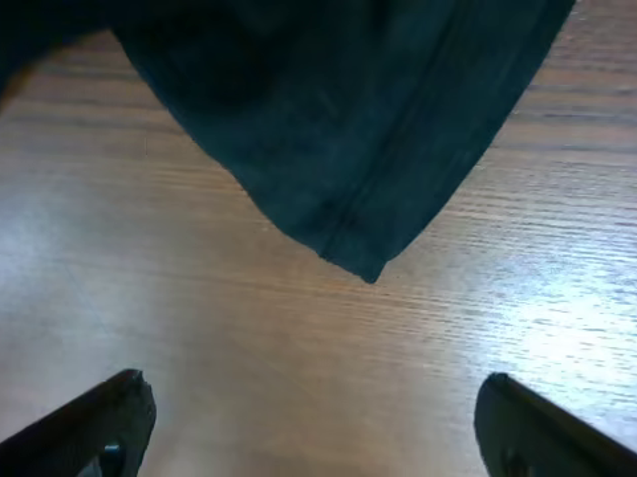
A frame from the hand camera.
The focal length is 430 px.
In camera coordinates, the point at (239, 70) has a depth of 16 cm.
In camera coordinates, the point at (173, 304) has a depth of 21 cm.
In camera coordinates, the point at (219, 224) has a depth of 19 cm.
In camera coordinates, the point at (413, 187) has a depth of 17 cm.
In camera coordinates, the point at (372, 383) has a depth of 21 cm.
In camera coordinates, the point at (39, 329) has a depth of 23 cm.
